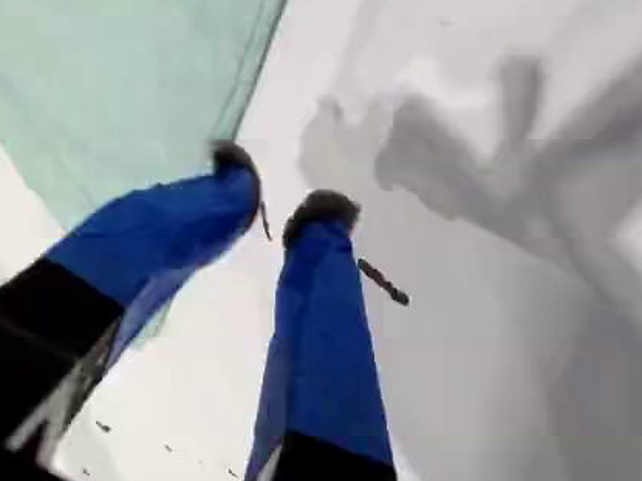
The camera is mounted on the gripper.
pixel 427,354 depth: 18.8 centimetres
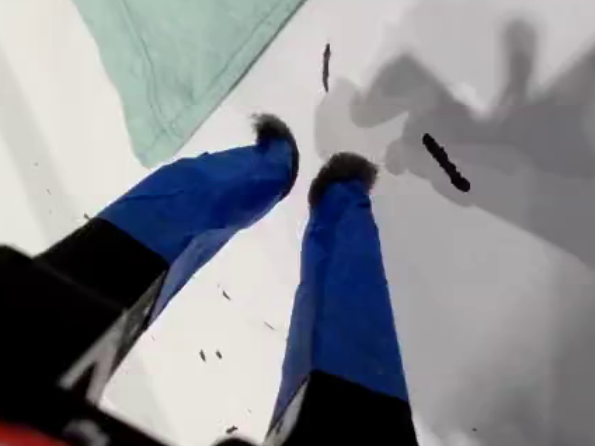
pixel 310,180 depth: 20.5 centimetres
